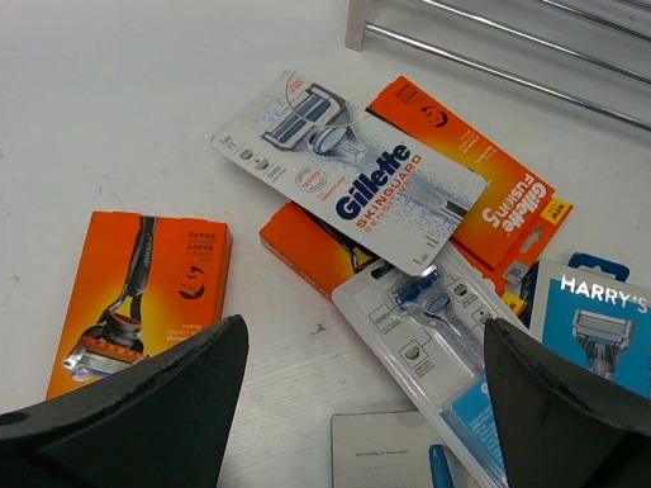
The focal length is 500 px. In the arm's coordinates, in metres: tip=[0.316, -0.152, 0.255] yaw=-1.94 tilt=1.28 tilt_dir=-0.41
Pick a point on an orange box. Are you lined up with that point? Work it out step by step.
Orange box: at (151, 273)
Where the gripper would land if it went straight down: (332, 414)
Offset right in the picture ≈ -0.138 m
Offset up in the picture ≈ 0.091 m
Picture right, in the arm's axes = (cos(yaw), sin(yaw)) = (cos(-1.94), sin(-1.94)) = (-0.361, -0.933)
Picture up, in the arm's axes = (-sin(yaw), cos(yaw)) = (0.933, -0.361)
Move = offset right × picture right + offset up × picture up = -0.138 × (-0.361, -0.933) + 0.091 × (0.933, -0.361) = (0.135, 0.096) m
Target = tip + move = (0.316, -0.152) + (0.135, 0.096) = (0.451, -0.056) m
Length of the move = √(0.135² + 0.096²) = 0.166 m
Lined up (within 0.02 m)? 0.166 ≥ 0.02, so no
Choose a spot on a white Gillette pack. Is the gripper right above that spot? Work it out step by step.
White Gillette pack: at (421, 323)
Where the gripper would land if it went straight down: (332, 414)
Offset right in the picture ≈ 0.060 m
Offset up in the picture ≈ 0.062 m
Picture right, in the arm's axes = (cos(yaw), sin(yaw)) = (cos(-1.94), sin(-1.94)) = (-0.361, -0.933)
Picture up, in the arm's axes = (-sin(yaw), cos(yaw)) = (0.933, -0.361)
Move = offset right × picture right + offset up × picture up = 0.060 × (-0.361, -0.933) + 0.062 × (0.933, -0.361) = (0.036, -0.078) m
Target = tip + move = (0.316, -0.152) + (0.036, -0.078) = (0.352, -0.230) m
Length of the move = √(0.036² + (-0.078)²) = 0.086 m
Lined up (within 0.02 m)? 0.086 ≥ 0.02, so no
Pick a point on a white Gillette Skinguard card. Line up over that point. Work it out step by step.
White Gillette Skinguard card: at (362, 175)
Where the gripper would land if it went straight down: (332, 414)
Offset right in the picture ≈ 0.012 m
Offset up in the picture ≈ 0.172 m
Picture right, in the arm's axes = (cos(yaw), sin(yaw)) = (cos(-1.94), sin(-1.94)) = (-0.361, -0.933)
Picture up, in the arm's axes = (-sin(yaw), cos(yaw)) = (0.933, -0.361)
Move = offset right × picture right + offset up × picture up = 0.012 × (-0.361, -0.933) + 0.172 × (0.933, -0.361) = (0.156, -0.073) m
Target = tip + move = (0.316, -0.152) + (0.156, -0.073) = (0.472, -0.225) m
Length of the move = √(0.156² + (-0.073)²) = 0.172 m
Lined up before the move (within 0.02 m)? 0.172 ≥ 0.02, so no
